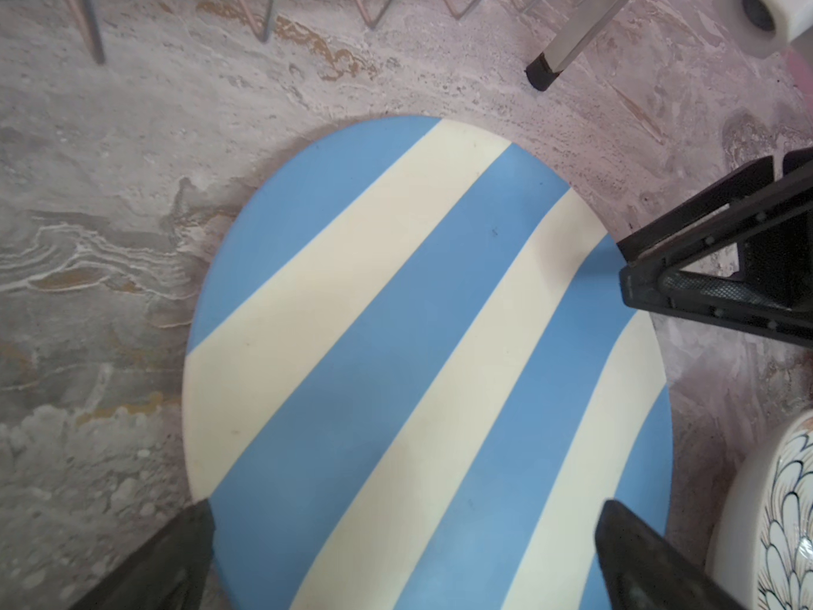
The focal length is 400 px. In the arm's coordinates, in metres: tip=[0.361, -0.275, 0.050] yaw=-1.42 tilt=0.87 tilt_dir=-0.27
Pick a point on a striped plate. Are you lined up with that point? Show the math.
Striped plate: pixel (427, 405)
Spot straight below the gripper: (357, 505)
Gap right in the image ≈ 0.026 m
Gap up in the image ≈ 0.028 m
Image right, in the arm's axes = (cos(yaw), sin(yaw)) = (cos(-1.42), sin(-1.42)) = (0.150, -0.989)
Image up, in the arm's axes = (-sin(yaw), cos(yaw)) = (0.989, 0.150)
Move = gap right * image right + gap up * image up = 0.026 * (0.150, -0.989) + 0.028 * (0.989, 0.150) = (0.032, -0.022) m
Target = tip + move = (0.361, -0.275) + (0.032, -0.022) = (0.393, -0.297) m
Length of the move = sqrt(0.032^2 + (-0.022)^2) = 0.039 m
Lined up (within 0.02 m)? 0.039 >= 0.02, so no
